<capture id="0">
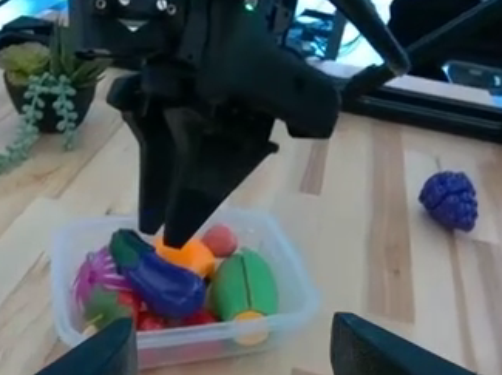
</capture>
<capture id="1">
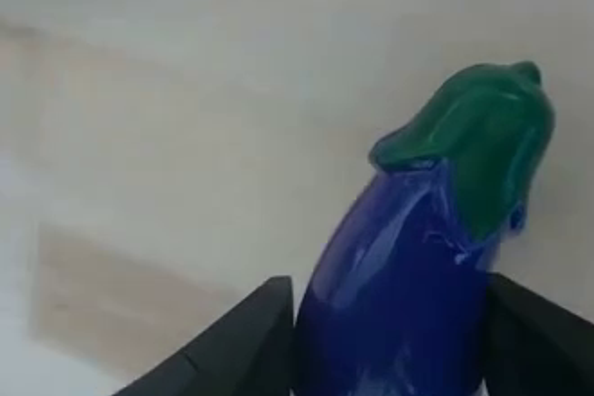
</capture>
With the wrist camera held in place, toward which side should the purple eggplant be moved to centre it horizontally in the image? left
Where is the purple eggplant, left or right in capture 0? left
